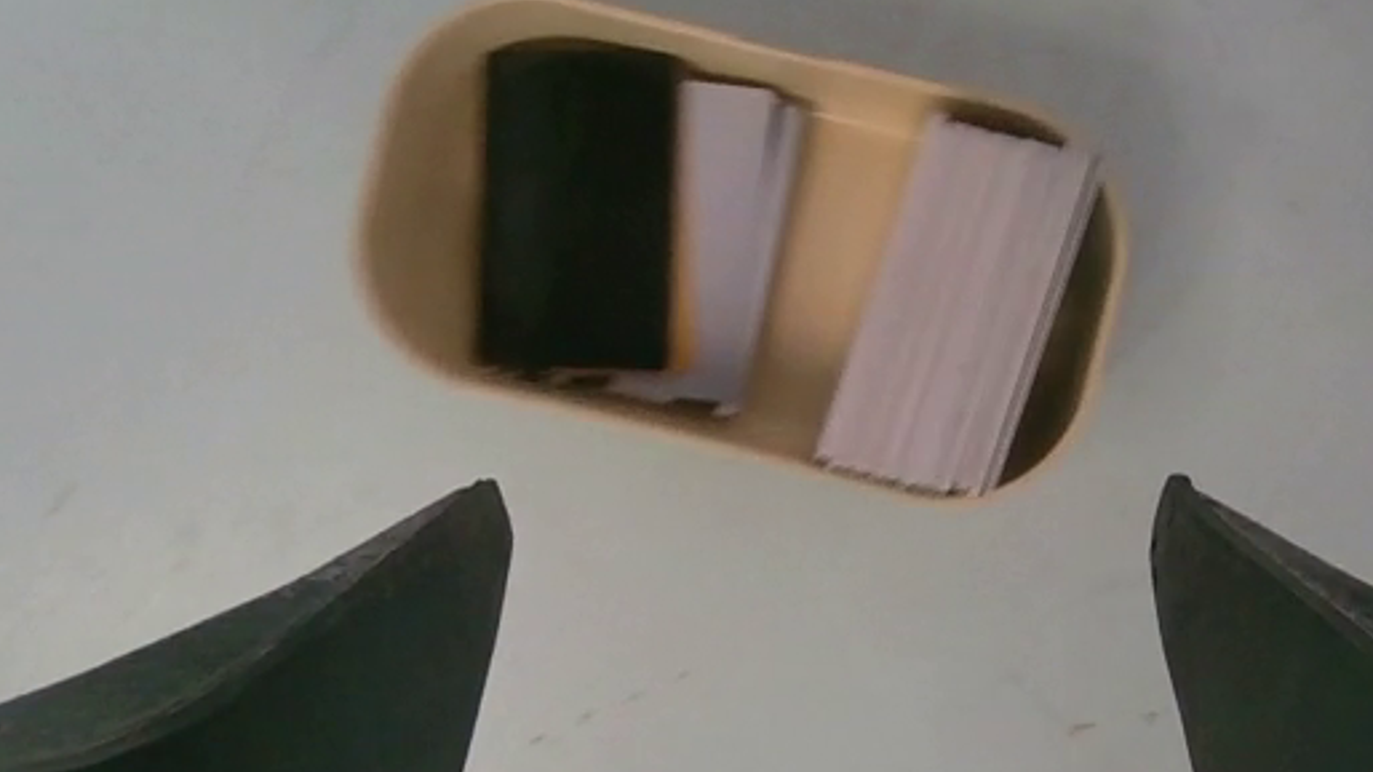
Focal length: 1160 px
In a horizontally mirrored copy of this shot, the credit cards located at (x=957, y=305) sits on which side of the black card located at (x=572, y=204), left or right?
left

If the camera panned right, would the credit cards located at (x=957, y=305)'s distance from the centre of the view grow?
no

